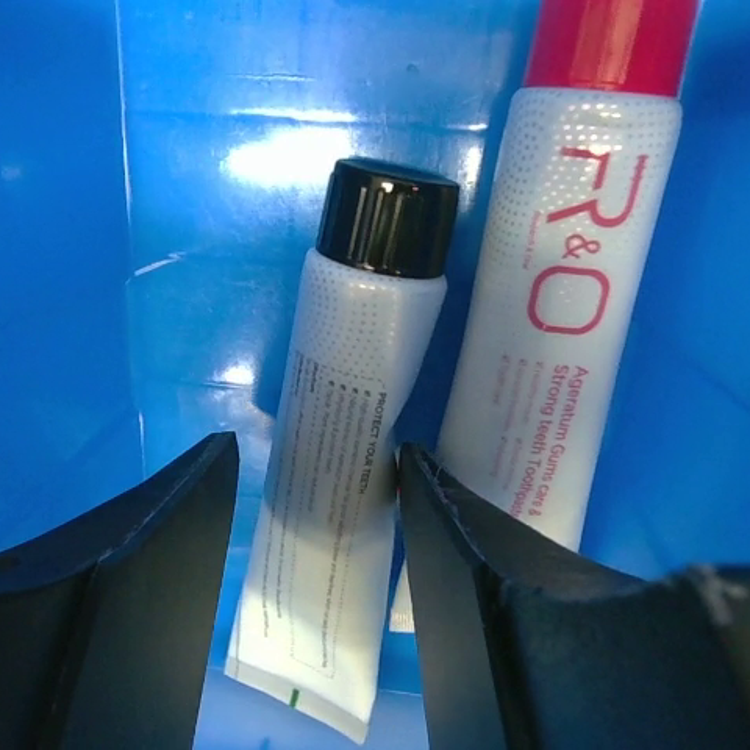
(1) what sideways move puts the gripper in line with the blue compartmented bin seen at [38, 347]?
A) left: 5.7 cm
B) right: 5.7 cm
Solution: A
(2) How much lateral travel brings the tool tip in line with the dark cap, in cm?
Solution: right: 1.5 cm
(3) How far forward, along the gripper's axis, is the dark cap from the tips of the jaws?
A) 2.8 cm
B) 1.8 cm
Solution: B
